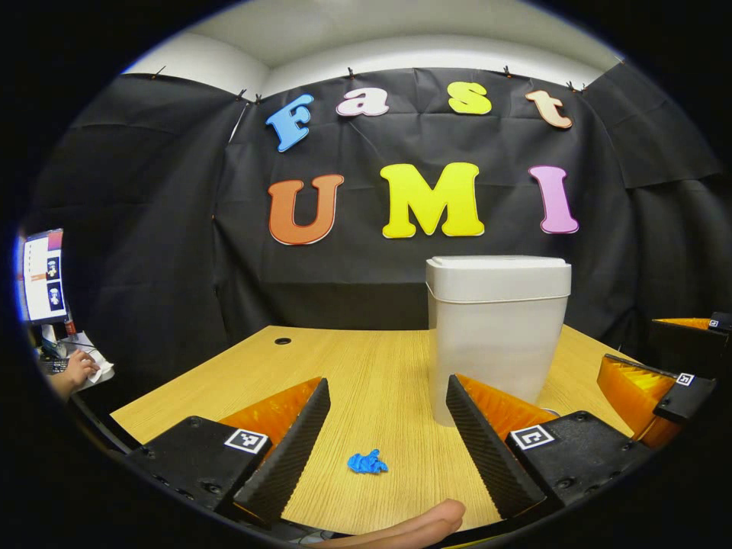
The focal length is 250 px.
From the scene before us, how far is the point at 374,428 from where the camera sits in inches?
11.51

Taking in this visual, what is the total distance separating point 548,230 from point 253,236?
99.2cm

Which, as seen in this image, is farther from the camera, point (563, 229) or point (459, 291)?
point (563, 229)

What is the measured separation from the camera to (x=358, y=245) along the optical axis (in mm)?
741

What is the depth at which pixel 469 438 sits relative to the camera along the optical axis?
8.4cm

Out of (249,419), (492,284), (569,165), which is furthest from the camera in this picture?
(569,165)

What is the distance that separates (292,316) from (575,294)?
96.8 centimetres

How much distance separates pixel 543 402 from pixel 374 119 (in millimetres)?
1019

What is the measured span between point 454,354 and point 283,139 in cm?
99.5

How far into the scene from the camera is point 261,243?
2.624 feet

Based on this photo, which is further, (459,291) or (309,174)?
(309,174)

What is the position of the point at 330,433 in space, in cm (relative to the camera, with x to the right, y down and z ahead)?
(-5.9, 26.1, 28.2)

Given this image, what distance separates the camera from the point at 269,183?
31.32 inches

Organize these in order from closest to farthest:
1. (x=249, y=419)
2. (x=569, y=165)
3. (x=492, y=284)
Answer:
(x=249, y=419) → (x=492, y=284) → (x=569, y=165)

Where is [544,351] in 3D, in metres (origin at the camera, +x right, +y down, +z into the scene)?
(0.222, 0.111, 0.232)

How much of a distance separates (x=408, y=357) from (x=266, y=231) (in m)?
0.650

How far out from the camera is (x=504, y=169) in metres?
0.621

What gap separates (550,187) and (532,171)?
0.084 m

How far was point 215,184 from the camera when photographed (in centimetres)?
79.3

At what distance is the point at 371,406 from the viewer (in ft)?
1.154

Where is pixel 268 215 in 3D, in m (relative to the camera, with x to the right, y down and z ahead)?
(-0.348, -0.237, 0.795)

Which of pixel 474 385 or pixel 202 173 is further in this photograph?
pixel 202 173

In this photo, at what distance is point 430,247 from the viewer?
2.284 feet
